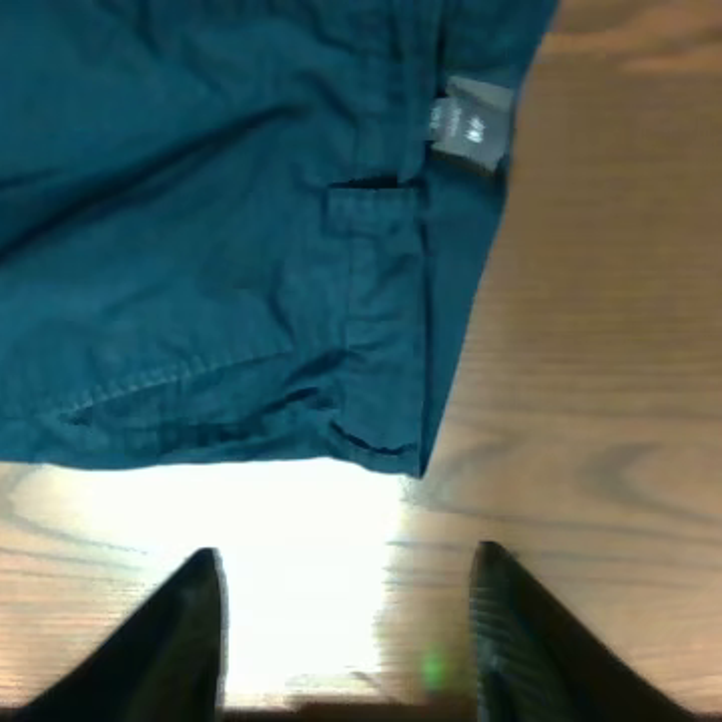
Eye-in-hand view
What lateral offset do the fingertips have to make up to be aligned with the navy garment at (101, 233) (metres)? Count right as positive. -0.106
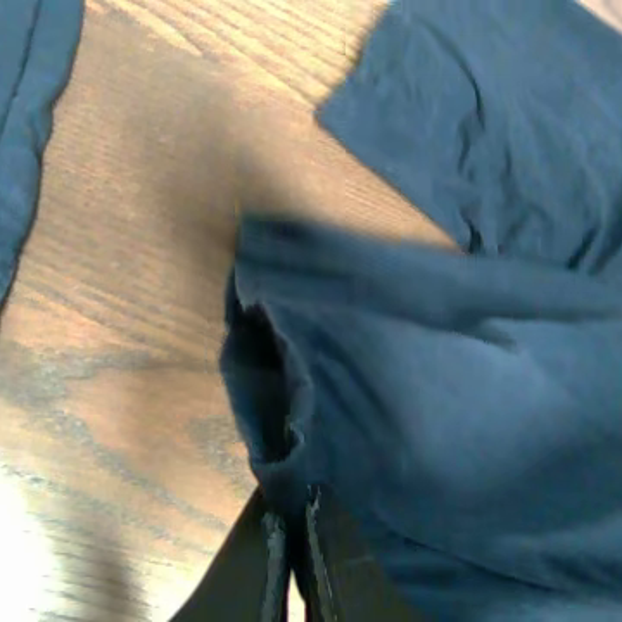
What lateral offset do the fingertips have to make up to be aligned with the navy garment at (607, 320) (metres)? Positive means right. 0.192
